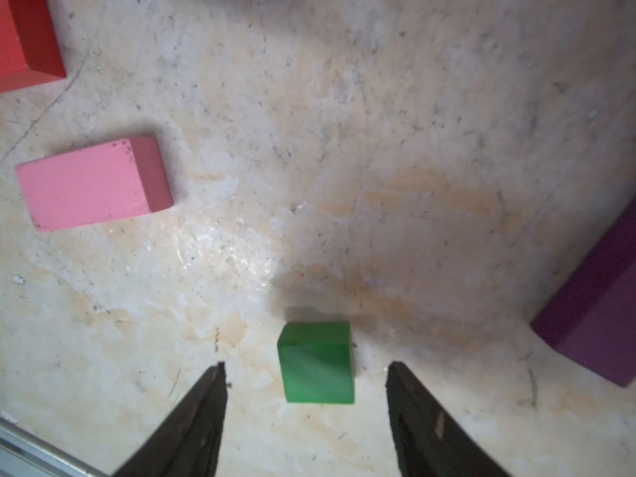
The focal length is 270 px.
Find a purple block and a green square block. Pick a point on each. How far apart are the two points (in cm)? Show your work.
Purple block: pixel (609, 320), depth ≈ 9.3 cm
Green square block: pixel (312, 345), depth ≈ 11.4 cm
Gap across the image ≈ 10.4 cm
Depth gap = 11.4 - 9.3 = 2.1 cm
Distance = √(gap across the image² + depth gap²) = √(10.4² + 2.1²) = 10.6 cm
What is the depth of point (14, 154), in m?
0.13
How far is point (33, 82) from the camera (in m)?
0.12
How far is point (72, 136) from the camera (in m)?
0.13
